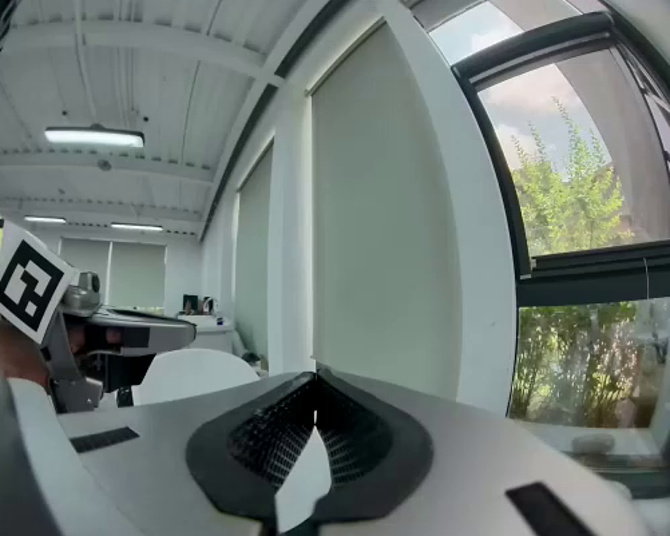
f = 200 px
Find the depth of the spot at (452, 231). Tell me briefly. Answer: Depth: 24.0 in.
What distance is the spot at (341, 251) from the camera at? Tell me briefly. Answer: I'd say 40.6 in.
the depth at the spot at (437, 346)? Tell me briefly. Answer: That's 24.5 in.
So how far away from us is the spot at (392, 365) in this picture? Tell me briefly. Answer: Looks like 29.4 in.
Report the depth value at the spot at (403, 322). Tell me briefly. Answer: Its depth is about 28.9 in.
